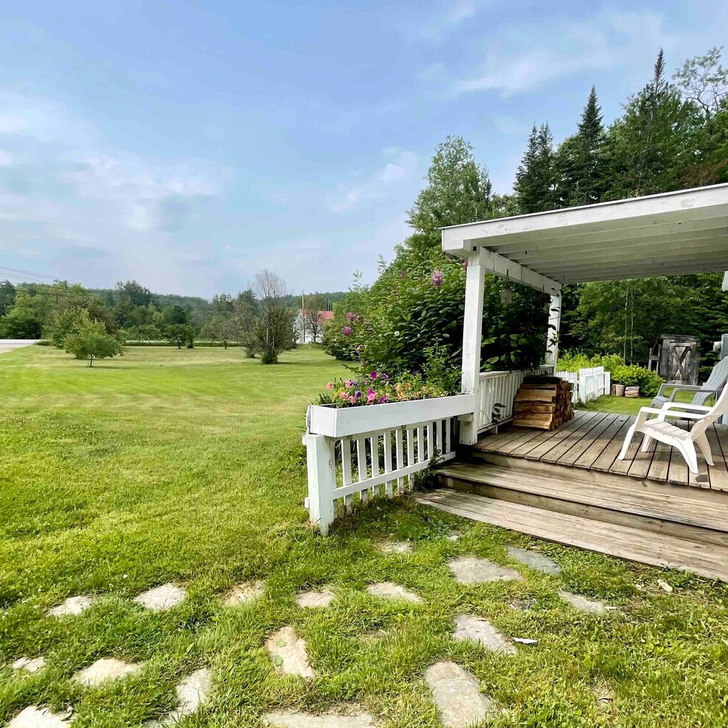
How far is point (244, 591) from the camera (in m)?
2.59
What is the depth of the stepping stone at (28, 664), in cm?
196.8
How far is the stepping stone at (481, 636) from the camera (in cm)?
224.6
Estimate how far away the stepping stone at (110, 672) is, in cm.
193.4
